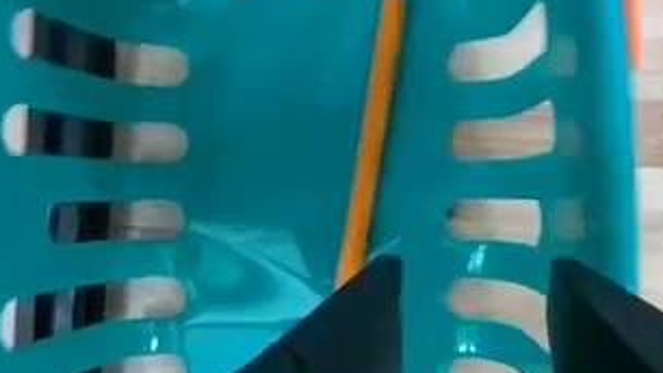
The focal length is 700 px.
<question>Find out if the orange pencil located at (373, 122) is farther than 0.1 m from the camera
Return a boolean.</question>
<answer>true</answer>
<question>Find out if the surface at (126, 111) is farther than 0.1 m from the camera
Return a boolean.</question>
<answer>true</answer>
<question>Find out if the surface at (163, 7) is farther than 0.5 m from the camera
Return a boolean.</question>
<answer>false</answer>
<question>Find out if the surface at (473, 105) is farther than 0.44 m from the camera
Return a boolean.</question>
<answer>false</answer>
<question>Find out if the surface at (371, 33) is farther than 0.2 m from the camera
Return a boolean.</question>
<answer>true</answer>
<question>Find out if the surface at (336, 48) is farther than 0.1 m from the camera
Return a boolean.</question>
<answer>true</answer>
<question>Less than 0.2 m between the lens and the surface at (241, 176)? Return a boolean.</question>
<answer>false</answer>
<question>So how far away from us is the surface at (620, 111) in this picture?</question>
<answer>roughly 0.13 m</answer>
